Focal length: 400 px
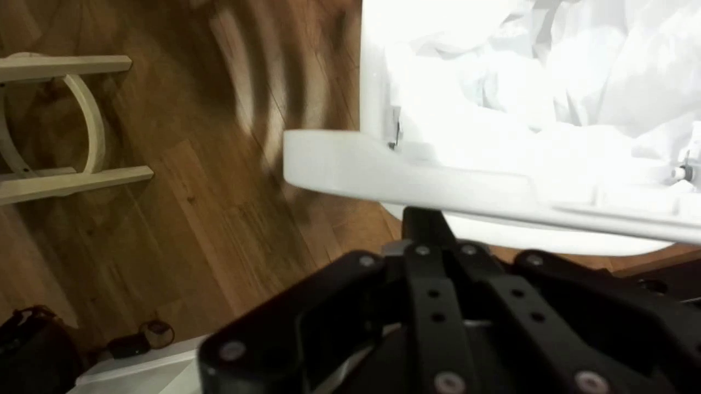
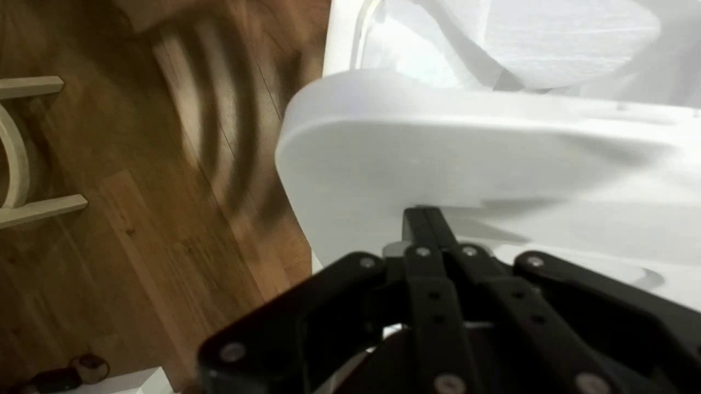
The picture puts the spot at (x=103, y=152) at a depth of 1.080 m.
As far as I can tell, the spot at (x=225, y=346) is 0.087 m from the camera.
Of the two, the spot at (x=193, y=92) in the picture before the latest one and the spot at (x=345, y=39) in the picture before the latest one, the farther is the spot at (x=193, y=92) in the picture before the latest one.
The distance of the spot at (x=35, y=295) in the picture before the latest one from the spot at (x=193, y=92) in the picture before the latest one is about 1.120 m.
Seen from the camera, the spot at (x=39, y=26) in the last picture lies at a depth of 1.017 m.
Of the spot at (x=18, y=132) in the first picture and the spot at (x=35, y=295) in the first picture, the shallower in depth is the spot at (x=18, y=132) in the first picture.
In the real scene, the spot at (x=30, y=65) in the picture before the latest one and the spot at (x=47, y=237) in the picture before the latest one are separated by 0.796 m, point to point.
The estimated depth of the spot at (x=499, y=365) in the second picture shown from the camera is 0.084 m.
